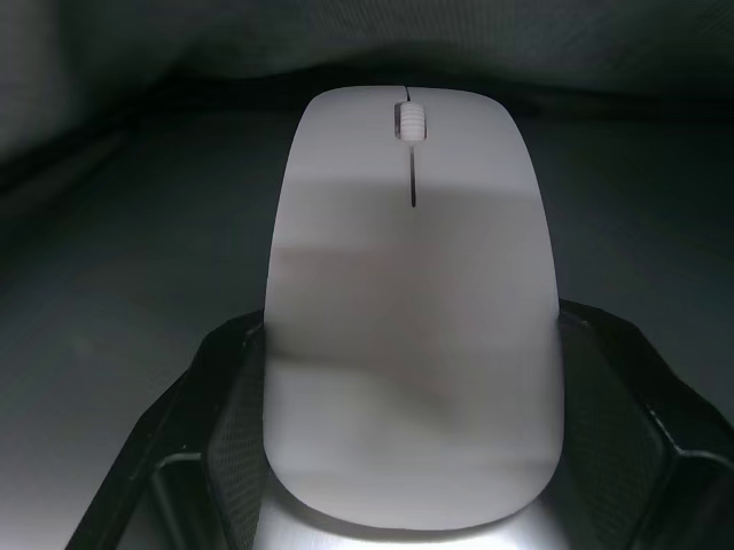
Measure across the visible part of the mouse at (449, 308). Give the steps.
True size ≈ 5.3 cm
Edges: (265, 308), (557, 308)
Size in the image = 557 - 265 = 292 px
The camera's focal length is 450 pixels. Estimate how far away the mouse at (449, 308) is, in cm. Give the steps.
Depth = focal length * true size / size in the image = 450 * 5.3 / 292 = 8.2 cm
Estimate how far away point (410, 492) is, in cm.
7.5
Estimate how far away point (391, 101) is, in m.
0.106
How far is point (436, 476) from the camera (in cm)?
7.5
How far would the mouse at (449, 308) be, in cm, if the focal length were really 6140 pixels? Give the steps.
Depth = focal length * true size / size in the image = 6140 * 5.3 / 292 = 111.4 cm
